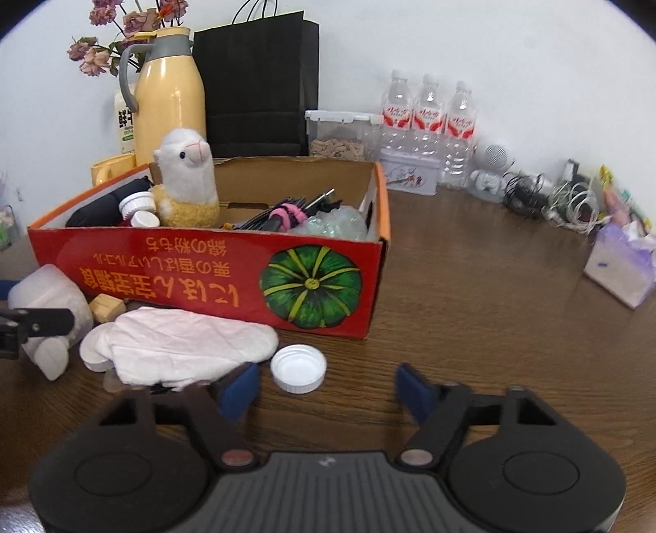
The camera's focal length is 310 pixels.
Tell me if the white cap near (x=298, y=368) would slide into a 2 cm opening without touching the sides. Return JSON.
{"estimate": false}
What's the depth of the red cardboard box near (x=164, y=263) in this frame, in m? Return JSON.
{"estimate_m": 0.175}
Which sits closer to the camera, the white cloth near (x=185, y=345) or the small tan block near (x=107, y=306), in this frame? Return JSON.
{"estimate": "white cloth"}
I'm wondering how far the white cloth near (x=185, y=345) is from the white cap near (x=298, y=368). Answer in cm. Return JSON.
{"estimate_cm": 6.6}
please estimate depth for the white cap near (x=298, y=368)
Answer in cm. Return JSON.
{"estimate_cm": 16.3}
